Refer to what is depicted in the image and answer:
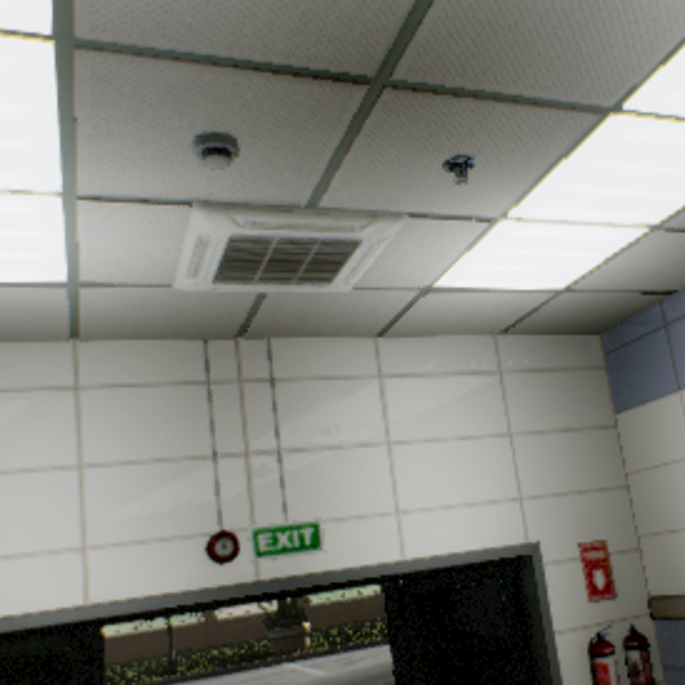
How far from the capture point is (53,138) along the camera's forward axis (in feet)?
10.1

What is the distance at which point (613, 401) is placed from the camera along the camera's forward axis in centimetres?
634

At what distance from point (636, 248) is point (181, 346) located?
3.00 m

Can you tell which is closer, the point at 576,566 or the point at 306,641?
the point at 576,566

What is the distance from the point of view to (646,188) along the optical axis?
3.89 metres

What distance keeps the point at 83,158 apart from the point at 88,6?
2.83 feet

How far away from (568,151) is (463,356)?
9.06 feet

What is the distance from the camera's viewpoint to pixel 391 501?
557cm

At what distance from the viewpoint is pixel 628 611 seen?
19.1 feet

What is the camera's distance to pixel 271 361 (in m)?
5.64

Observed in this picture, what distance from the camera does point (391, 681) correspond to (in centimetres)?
1609

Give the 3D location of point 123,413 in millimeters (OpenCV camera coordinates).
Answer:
(-1342, 469, 5266)

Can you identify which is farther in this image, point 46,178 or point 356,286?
point 356,286

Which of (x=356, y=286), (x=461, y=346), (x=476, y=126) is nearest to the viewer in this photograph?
(x=476, y=126)

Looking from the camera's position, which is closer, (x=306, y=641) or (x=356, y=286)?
(x=356, y=286)

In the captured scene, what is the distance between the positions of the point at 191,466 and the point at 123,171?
2434 mm

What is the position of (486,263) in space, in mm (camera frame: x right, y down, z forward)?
(867, -453, 4672)

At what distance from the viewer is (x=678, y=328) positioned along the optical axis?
5.59 metres

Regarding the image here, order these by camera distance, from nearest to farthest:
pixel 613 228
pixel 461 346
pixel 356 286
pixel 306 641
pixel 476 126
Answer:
1. pixel 476 126
2. pixel 613 228
3. pixel 356 286
4. pixel 461 346
5. pixel 306 641

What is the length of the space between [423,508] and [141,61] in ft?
12.4

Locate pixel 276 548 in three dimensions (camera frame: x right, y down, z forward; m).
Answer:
(-0.40, 1.36, 5.25)

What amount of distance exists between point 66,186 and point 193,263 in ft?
2.77

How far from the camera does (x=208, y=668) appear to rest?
79.2 feet
